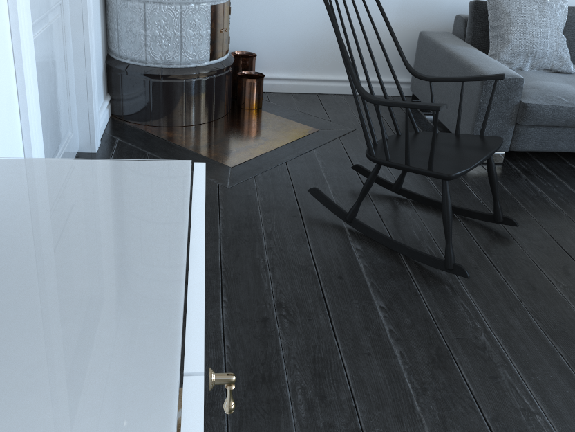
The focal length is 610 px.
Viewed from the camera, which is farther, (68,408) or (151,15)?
(68,408)

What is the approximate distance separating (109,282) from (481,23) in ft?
24.9

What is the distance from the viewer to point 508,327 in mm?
2049

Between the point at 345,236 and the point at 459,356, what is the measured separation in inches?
28.4

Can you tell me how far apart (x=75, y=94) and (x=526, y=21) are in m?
2.47

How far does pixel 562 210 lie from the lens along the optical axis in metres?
2.81

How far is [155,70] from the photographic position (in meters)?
3.21

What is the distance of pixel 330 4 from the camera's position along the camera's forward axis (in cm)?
235

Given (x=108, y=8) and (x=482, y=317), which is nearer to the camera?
(x=482, y=317)

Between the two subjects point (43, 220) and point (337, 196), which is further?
point (43, 220)

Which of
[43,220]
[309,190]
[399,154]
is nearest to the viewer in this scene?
[399,154]

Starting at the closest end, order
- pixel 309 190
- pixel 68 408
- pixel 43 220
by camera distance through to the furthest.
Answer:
pixel 309 190 < pixel 68 408 < pixel 43 220

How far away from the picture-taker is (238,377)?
5.78 ft

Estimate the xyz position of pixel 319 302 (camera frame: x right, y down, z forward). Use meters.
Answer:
(0.11, 0.29, 2.09)

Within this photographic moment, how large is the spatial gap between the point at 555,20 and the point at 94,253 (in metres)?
8.04

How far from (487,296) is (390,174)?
0.98m

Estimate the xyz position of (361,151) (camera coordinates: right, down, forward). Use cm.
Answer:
(40, -35, 326)

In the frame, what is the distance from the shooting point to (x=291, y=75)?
402 cm

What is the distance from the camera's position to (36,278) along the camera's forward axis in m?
9.43

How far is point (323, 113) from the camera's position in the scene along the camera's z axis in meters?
3.75

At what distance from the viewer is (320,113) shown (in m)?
3.75

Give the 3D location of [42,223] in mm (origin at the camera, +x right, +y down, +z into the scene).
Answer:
(-3902, 123, 9697)

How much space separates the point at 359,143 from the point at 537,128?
0.92 metres
